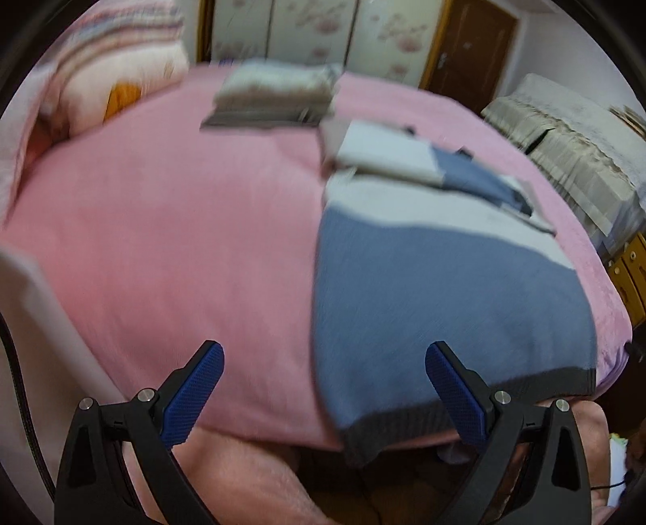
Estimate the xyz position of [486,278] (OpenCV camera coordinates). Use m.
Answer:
(0.157, 0.004, 0.201)

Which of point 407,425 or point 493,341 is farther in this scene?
point 493,341

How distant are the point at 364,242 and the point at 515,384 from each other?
0.202 metres

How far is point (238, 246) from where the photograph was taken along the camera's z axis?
0.693 feet

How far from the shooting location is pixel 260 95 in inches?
14.11

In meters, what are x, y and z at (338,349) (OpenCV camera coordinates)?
(0.011, 0.050, 0.160)

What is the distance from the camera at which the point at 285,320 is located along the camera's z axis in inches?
7.19

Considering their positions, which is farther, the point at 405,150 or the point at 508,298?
the point at 405,150

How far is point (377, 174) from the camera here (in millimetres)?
294

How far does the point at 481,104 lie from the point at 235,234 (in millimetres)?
3422

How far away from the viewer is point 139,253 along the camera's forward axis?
0.181 m

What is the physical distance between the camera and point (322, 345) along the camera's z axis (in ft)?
0.546

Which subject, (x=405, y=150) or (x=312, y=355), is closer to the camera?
(x=312, y=355)

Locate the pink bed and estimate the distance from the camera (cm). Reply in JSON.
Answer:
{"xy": [170, 226], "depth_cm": 20.3}

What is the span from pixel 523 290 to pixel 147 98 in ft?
3.658

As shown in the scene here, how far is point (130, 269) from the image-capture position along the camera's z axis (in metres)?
0.173

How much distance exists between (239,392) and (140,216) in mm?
201

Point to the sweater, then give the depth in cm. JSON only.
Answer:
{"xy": [436, 291], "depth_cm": 18.6}

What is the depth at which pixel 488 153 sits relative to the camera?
1.686 ft
